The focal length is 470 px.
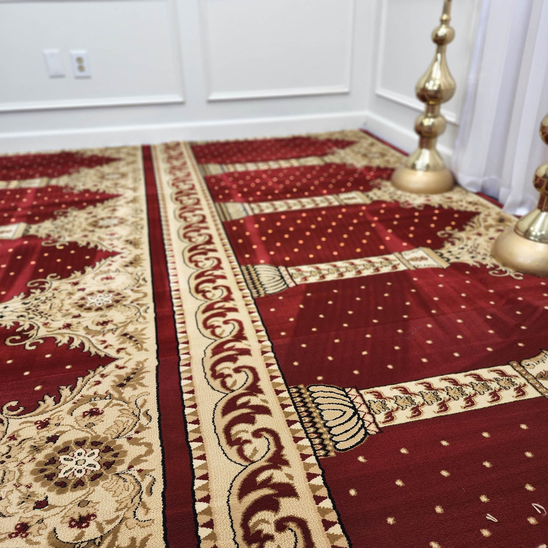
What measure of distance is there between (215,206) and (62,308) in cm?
84

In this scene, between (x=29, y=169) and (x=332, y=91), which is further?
(x=332, y=91)

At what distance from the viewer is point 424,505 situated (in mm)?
757

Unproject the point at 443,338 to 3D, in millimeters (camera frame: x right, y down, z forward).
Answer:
(410, 156, 1145)

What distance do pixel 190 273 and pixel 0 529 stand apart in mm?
843

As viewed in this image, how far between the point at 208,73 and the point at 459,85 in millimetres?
1418

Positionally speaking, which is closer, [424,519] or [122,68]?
[424,519]

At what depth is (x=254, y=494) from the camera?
0.78 m

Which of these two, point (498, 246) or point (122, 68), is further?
point (122, 68)

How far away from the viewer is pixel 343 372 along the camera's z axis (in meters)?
1.04

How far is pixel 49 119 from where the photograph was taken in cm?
270

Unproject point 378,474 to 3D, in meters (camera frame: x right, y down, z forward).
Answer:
(0.18, 0.34, 0.81)

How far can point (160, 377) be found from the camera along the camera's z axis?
40.7 inches

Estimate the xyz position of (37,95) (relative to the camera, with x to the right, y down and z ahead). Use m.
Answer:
(-1.32, -0.99, 2.63)

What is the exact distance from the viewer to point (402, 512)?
747 mm

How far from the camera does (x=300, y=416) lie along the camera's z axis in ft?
3.05

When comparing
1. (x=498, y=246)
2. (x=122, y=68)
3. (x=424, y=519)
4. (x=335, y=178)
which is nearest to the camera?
(x=424, y=519)

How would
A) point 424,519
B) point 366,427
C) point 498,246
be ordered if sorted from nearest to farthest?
point 424,519, point 366,427, point 498,246

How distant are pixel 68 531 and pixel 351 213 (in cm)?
145

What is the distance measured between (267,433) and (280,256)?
76cm

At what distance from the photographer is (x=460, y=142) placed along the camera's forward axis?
2066 millimetres

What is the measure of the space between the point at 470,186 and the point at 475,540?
1643mm

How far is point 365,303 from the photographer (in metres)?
1.29
